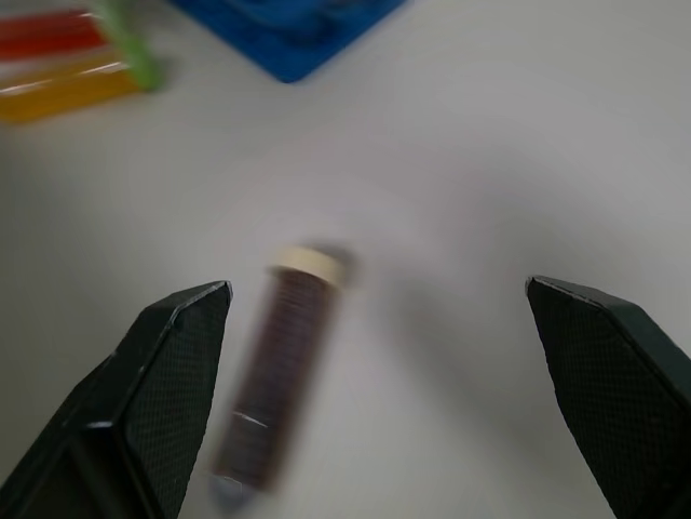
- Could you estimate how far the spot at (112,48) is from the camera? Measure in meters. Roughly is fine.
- About 0.29 m from the camera.
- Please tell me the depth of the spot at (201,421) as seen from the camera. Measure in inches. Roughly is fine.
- Close to 3 in.
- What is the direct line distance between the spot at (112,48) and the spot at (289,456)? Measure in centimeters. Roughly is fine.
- About 29 cm apart.
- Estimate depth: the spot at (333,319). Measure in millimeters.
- 201 mm from the camera.
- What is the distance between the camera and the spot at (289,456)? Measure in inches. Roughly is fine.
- Close to 7 in.
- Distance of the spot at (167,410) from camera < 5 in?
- yes
